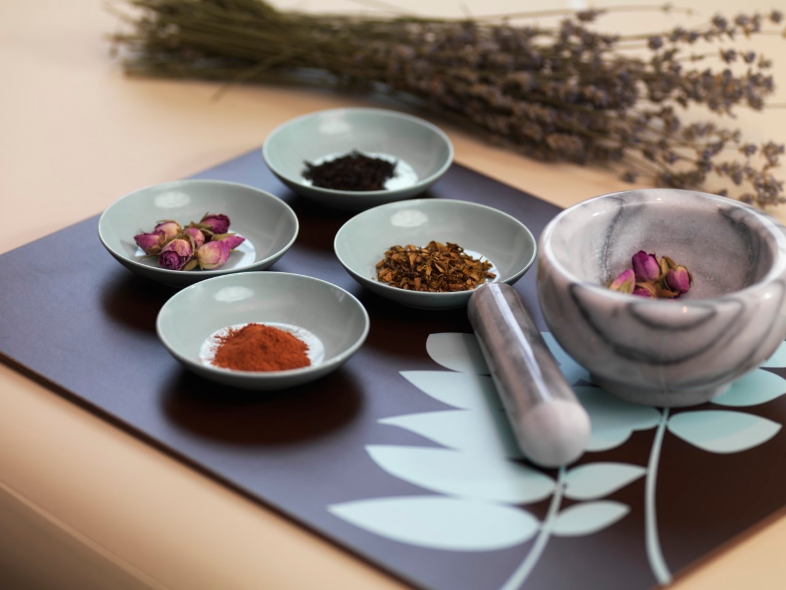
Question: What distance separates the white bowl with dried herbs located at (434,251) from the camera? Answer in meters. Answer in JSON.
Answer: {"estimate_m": 0.621}

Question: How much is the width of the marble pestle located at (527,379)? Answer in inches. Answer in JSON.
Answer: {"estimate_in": 1.0}

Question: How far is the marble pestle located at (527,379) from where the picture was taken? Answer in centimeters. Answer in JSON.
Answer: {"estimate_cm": 51.2}

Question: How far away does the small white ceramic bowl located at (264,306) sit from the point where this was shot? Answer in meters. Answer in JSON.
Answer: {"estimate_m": 0.585}

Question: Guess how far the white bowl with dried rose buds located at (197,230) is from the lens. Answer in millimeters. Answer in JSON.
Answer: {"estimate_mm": 629}

